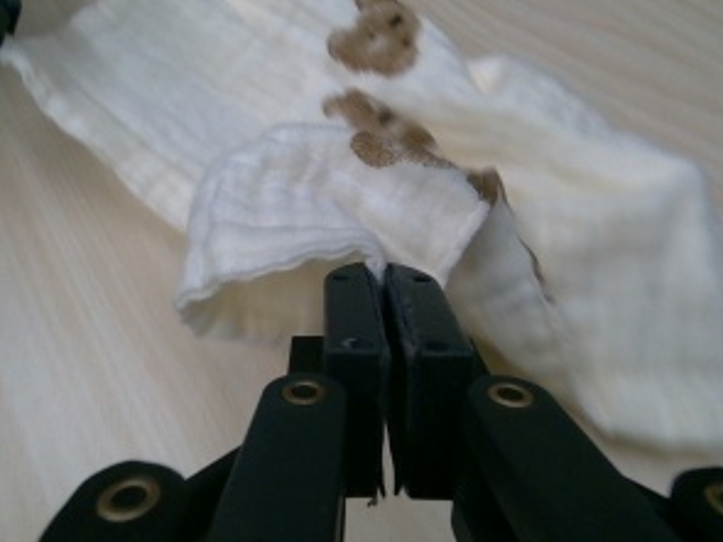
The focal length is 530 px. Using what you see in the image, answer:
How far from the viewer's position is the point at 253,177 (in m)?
0.135

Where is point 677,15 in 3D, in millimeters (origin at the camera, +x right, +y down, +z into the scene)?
(128, -104, 225)

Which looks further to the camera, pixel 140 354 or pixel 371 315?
pixel 140 354

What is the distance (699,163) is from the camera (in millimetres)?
190

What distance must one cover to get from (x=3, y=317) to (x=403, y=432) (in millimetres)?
156

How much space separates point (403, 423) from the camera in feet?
0.251

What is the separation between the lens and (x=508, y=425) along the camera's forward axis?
6.4 cm

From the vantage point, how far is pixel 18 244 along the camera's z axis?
183 mm

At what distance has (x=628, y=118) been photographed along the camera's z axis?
200mm

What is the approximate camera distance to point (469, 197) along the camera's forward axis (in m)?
0.127

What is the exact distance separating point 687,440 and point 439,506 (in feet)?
0.200

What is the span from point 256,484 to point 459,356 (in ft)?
0.106

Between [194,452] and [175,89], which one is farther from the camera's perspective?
[175,89]

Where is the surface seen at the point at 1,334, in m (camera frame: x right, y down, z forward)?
(-0.118, 0.021, 0.166)

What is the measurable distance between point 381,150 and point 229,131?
0.071 meters

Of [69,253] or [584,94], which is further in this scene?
[584,94]

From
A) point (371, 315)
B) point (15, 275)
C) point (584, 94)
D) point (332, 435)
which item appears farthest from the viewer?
point (584, 94)

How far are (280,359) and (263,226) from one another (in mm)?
52

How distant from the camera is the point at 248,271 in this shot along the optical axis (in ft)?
0.363

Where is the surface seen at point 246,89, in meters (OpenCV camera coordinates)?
(-0.043, -0.067, 0.195)

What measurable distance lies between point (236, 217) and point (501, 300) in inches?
2.85

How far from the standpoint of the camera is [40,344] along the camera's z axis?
0.164 metres

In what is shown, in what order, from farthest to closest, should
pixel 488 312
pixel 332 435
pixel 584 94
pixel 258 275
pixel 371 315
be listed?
pixel 584 94
pixel 488 312
pixel 258 275
pixel 371 315
pixel 332 435
